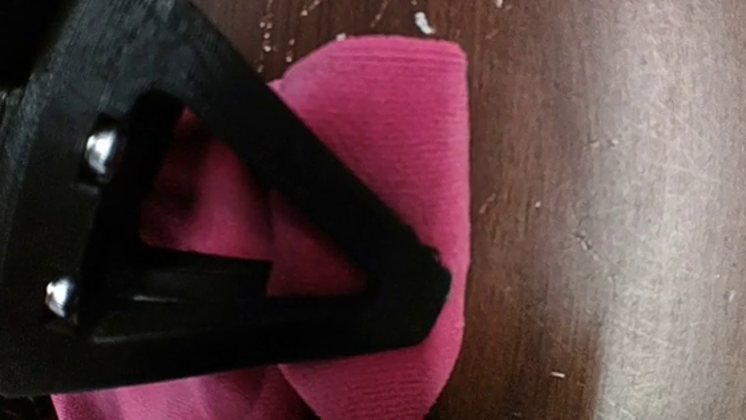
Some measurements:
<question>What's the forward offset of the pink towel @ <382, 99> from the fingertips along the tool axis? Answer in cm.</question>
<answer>1.7 cm</answer>
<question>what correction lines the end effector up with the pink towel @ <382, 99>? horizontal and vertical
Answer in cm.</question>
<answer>right: 0.1 cm / up: 6.6 cm</answer>
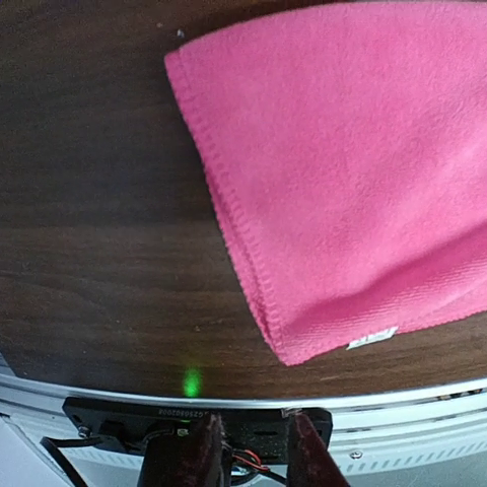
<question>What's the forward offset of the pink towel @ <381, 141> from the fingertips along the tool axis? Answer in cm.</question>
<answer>6.1 cm</answer>
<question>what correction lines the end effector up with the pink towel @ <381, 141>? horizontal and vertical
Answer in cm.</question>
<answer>right: 4.8 cm / up: 7.7 cm</answer>
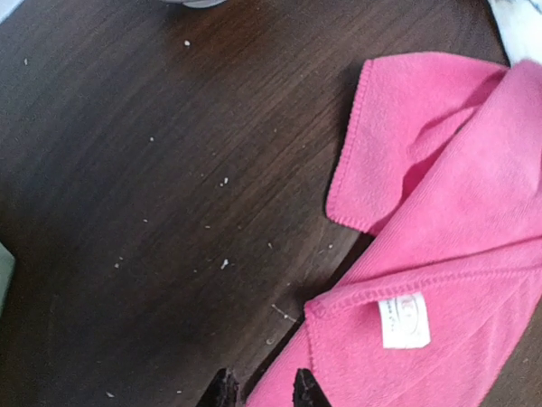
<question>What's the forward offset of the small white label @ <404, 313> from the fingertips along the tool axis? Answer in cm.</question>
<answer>4.3 cm</answer>
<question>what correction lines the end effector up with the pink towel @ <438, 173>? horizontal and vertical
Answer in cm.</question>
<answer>right: 9.9 cm / up: 5.1 cm</answer>
